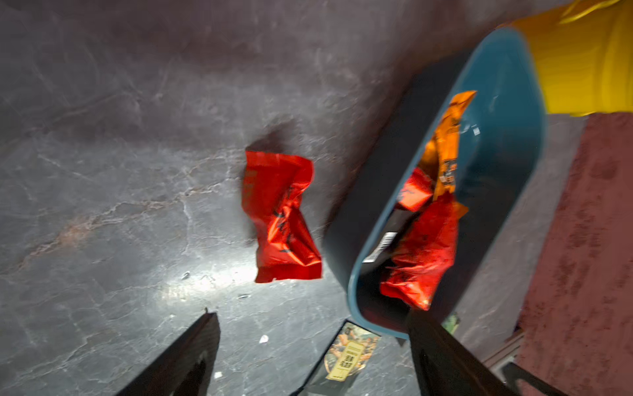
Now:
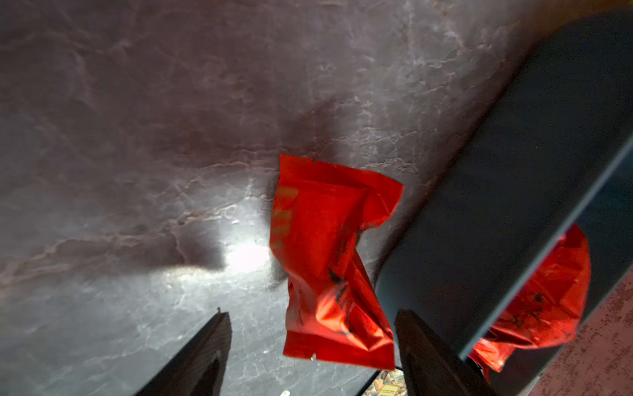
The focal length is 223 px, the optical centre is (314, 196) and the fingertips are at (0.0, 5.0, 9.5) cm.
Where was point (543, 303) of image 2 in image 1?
[426, 240]
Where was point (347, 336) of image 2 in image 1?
[288, 253]
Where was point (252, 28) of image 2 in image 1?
[225, 82]
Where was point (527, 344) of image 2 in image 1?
[415, 265]
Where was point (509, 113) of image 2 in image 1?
[395, 121]
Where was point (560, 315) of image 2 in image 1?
[436, 246]
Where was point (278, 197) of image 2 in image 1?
[246, 176]
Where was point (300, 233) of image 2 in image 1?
[258, 195]
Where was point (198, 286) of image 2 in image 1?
[197, 239]
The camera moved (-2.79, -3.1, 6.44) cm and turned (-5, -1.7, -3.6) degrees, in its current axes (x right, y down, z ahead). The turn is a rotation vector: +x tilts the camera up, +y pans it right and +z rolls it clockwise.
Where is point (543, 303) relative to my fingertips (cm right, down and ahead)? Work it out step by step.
In image 1: (426, 240)
Lens distortion: small
Without the rotation = (426, 240) rotated by (5, 1.7, 3.6) degrees = (430, 228)
Shift in x = 430 − 543 = -113 px
Pixels from centre = 430 − 314 = 116 px
Depth = (focal length × move right − pixels from centre × move ahead) / shift = (223 × (-2.79) − 116 × 6.44) / (-113) = (-622.17 − 747.04) / (-113) = -1369.21 / (-113) = 12.1 cm
Right of the camera ≈ 12.5 cm
Down from the camera ≈ 5.5 cm
Offset = (right, down, depth) − fingertips = (12.5, 5.5, 12.1) − (0.0, 5.0, 9.5) = (12.5, 0.5, 2.6) cm
Between the fingers? no
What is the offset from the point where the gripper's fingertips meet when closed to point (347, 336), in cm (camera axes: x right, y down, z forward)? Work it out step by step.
In image 1: (288, 253)
Lens distortion: small
Without the rotation = (288, 253) rotated by (5, 1.7, 3.6) degrees = (292, 231)
Shift in y = 231 − 336 = -105 px
Pixels from centre = 231 − 196 = 35 px
Depth = (focal length × move down − pixels from centre × move ahead) / shift = (223 × (-3.1) − 35 × 6.44) / (-105) = (-691.3 − 225.4) / (-105) = -916.7 / (-105) = 8.7 cm
Right of the camera ≈ 1.3 cm
Down from the camera ≈ 5.1 cm
Offset = (right, down, depth) − fingertips = (1.3, 5.1, 8.7) − (0.0, 5.0, 9.5) = (1.3, 0.1, -0.8) cm
Between the fingers? yes
